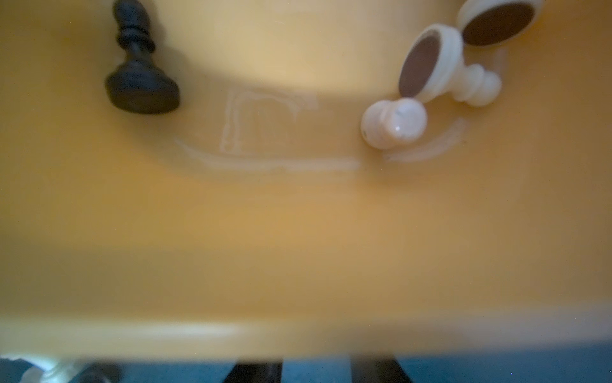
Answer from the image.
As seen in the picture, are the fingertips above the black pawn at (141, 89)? No.
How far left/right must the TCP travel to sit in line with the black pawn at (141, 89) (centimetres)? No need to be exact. About 5 centimetres left, I think.
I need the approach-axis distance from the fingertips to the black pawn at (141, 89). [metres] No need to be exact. Roughly 0.01 metres ahead of the tips.
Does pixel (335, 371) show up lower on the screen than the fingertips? Yes.
